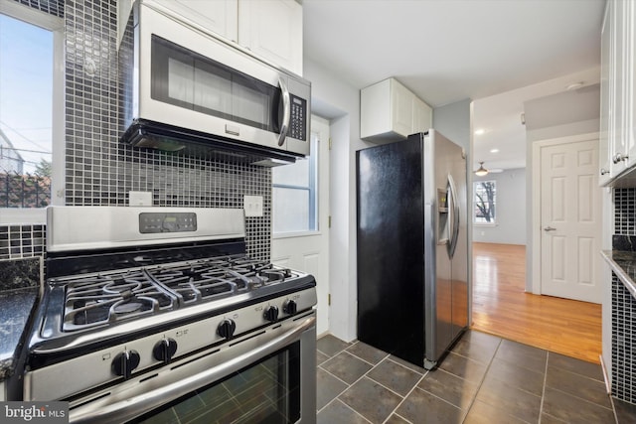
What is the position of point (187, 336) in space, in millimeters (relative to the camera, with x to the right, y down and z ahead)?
(-361, 343, 722)

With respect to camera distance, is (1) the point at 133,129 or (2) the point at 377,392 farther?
(2) the point at 377,392

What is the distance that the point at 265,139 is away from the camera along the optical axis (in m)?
1.20

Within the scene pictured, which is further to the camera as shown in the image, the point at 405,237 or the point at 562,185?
the point at 562,185

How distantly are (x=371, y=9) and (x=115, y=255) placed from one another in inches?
75.5

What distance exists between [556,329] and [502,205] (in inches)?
293

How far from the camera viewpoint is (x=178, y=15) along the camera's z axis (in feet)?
3.16

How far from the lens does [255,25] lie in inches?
53.1

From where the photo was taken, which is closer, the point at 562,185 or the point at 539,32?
the point at 539,32

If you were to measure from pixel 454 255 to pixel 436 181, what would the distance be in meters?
0.70

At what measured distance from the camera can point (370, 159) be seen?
7.80 ft

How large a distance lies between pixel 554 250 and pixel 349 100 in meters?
3.49

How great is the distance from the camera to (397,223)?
85.0 inches

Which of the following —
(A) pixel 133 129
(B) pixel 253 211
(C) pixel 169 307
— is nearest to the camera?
(C) pixel 169 307

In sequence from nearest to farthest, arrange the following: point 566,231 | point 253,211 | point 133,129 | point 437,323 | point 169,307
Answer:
point 169,307 → point 133,129 → point 253,211 → point 437,323 → point 566,231

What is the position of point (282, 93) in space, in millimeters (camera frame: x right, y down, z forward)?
(-163, -546, 1208)

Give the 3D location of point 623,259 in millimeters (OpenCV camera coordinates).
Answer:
(1627, 254, 1394)

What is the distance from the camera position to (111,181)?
112cm

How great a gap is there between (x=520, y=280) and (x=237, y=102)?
5.25m

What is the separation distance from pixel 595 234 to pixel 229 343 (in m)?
4.50

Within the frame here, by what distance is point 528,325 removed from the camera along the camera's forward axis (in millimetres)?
2705

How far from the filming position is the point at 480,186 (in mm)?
9367

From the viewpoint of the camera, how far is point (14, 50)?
1047mm
